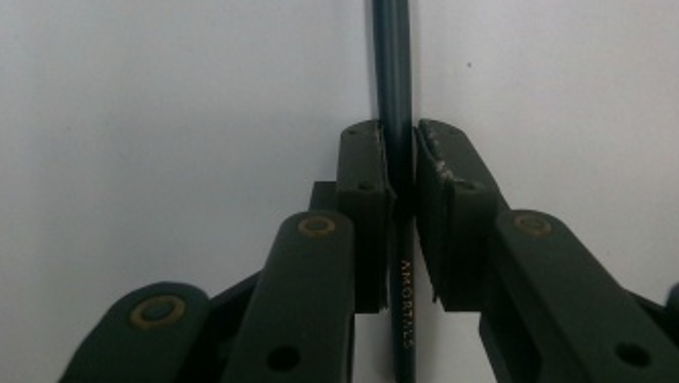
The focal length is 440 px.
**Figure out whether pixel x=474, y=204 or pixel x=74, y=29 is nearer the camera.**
Pixel x=474, y=204.

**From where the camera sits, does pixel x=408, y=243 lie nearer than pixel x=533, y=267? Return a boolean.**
False

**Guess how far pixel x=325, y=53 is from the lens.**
~4.0 inches.

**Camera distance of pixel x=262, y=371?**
~1.7 inches.

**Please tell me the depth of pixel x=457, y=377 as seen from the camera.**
~4.7 inches.

